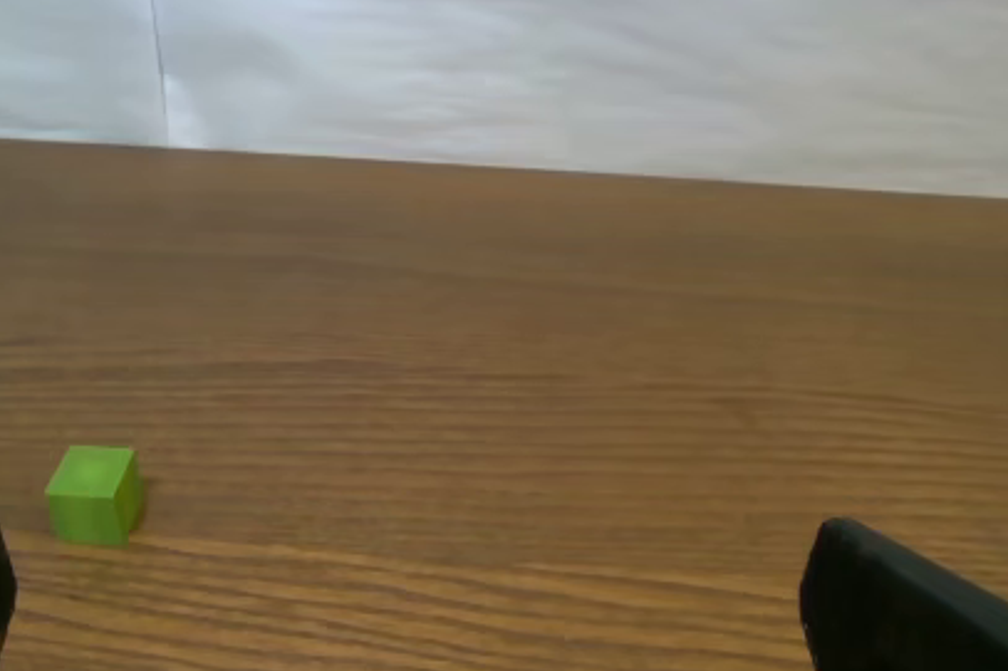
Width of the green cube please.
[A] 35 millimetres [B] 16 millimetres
[A]
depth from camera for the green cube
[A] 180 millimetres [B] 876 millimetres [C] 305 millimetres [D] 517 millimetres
[C]
